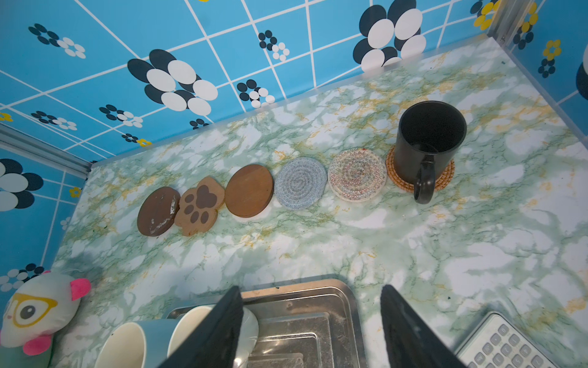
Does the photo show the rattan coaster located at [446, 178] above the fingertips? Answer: Yes.
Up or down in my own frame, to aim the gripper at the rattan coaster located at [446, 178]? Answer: Move down.
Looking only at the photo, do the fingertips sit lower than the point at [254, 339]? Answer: No.
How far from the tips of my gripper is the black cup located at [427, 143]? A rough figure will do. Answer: I'd put it at 34 cm.
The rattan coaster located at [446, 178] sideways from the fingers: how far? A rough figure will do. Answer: 23 cm to the right, roughly.
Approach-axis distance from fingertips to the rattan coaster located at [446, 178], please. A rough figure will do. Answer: About 24 cm along the axis.
